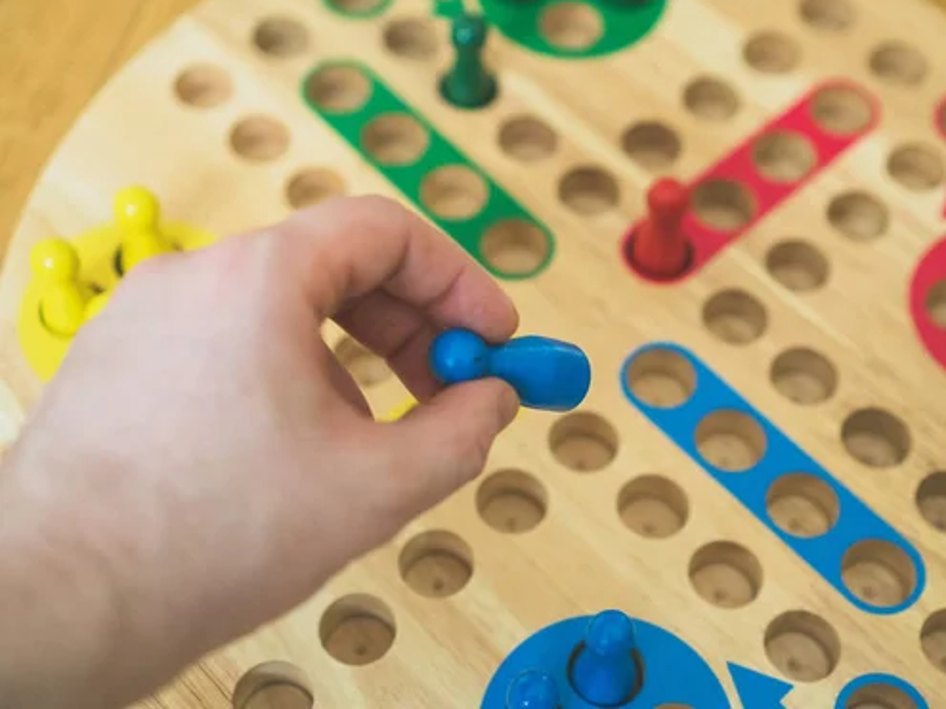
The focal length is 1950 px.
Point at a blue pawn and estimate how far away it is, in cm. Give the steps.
Position in the image: (516, 367)
Edges: (430, 350), (587, 381)
Span in pixels = sqrt((587 - 430)^2 + (381 - 350)^2) = 160 px
True span: about 4.3 cm
Distance = focal length * true span / span in pixels = 1950 * 4.3 / 160 = 52.4 cm
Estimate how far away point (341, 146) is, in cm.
67.1
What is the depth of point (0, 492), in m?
0.47
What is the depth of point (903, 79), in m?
0.71
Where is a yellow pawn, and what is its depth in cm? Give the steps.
Position in the image: (60, 287)
Edges: (50, 239), (69, 337)
Span in pixels = sqrt((69 - 50)^2 + (337 - 239)^2) = 100 px
True span: about 3.1 cm
Distance = focal length * true span / span in pixels = 1950 * 3.1 / 100 = 60.5 cm
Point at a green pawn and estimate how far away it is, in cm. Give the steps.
Position in the image: (469, 65)
Edges: (467, 14), (469, 107)
Span in pixels = sqrt((469 - 467)^2 + (107 - 14)^2) = 93 px
True span: about 3.3 cm
Distance = focal length * true span / span in pixels = 1950 * 3.3 / 93 = 69.2 cm
